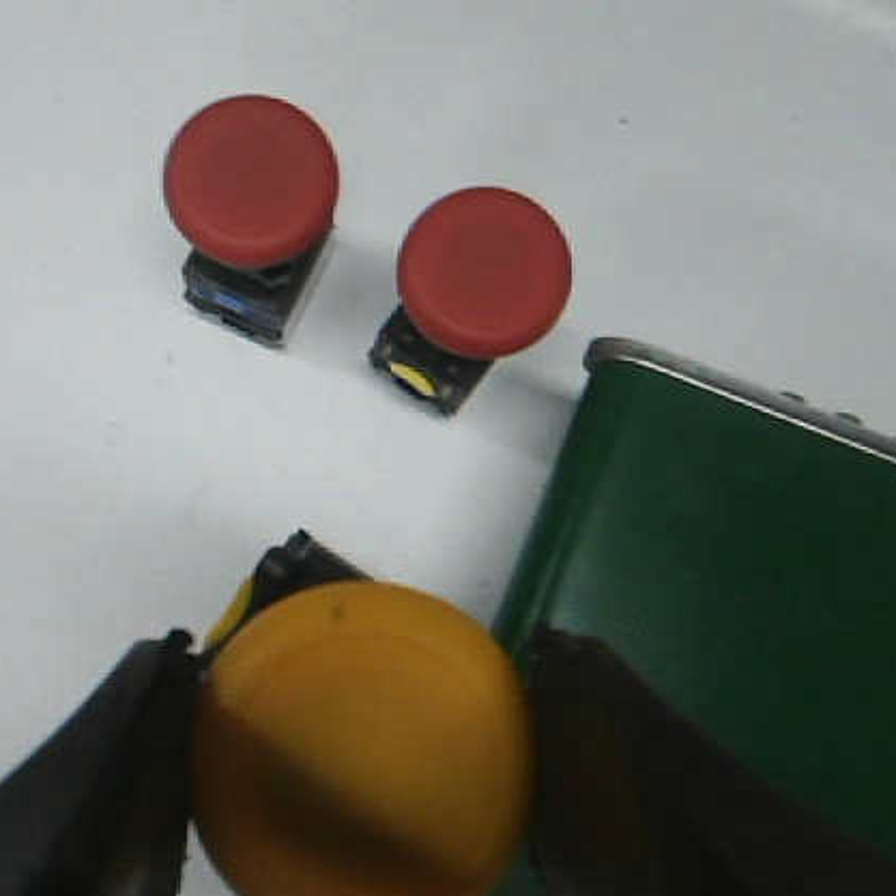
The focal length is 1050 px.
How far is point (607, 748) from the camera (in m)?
0.098
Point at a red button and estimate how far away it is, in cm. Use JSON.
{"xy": [250, 162], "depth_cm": 23.0}
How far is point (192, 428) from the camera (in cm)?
29.7
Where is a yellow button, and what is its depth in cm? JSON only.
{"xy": [364, 740], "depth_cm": 11.5}
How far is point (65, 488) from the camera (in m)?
0.293
